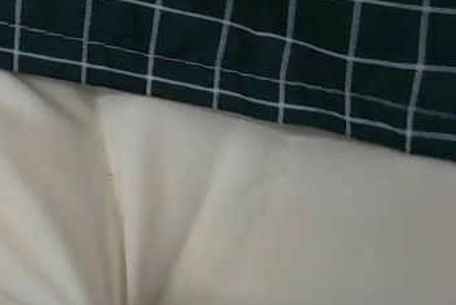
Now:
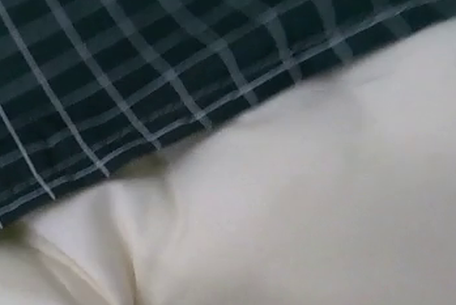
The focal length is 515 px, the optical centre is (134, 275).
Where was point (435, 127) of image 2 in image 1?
out of view
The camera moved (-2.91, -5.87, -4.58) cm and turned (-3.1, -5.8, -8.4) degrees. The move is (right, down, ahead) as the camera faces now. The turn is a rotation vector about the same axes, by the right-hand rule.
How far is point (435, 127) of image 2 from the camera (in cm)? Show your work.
In image 1: out of view, so can't triangulate
Depth by eye ≈ 16.4 cm
